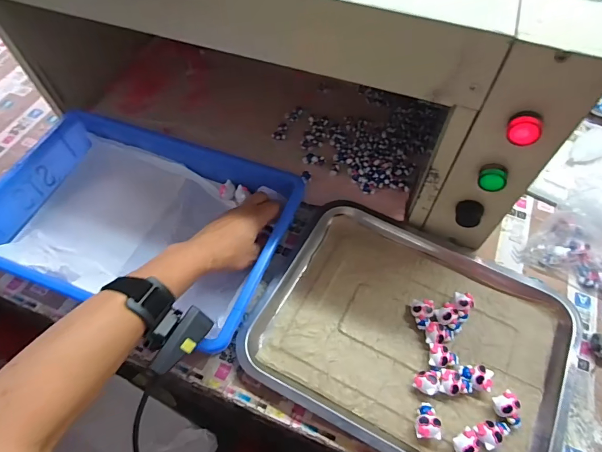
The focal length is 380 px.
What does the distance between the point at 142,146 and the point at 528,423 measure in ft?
1.979

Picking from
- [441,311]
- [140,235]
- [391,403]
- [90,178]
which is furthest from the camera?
[90,178]

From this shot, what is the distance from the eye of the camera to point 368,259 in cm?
50.3

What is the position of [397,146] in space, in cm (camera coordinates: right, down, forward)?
(14.6, -11.9, 57.3)

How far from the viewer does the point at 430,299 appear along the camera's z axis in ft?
1.524

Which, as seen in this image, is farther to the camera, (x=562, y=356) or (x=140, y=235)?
(x=140, y=235)

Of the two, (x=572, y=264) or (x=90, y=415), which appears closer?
(x=572, y=264)

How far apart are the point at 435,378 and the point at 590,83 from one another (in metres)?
0.306

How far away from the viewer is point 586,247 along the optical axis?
476 millimetres

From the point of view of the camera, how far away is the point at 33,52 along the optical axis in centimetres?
53.5

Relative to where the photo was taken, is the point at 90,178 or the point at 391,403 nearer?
the point at 391,403

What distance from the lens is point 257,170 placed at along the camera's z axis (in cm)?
52.9

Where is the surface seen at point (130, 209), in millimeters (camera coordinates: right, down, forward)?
(-239, -22, 549)

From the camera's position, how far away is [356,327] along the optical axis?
0.451 meters

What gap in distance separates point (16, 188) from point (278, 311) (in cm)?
38.6

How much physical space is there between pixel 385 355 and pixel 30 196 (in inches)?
20.30

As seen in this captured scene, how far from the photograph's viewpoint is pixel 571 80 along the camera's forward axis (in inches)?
11.79

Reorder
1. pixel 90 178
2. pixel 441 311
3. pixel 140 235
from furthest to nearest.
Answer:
1. pixel 90 178
2. pixel 140 235
3. pixel 441 311

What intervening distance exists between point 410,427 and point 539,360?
174 mm

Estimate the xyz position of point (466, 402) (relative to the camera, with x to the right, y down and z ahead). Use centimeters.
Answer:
(18.3, 19.5, 40.0)

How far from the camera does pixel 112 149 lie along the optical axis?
0.572m

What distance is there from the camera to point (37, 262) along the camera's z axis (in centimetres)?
49.5

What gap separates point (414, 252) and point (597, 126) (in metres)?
0.410
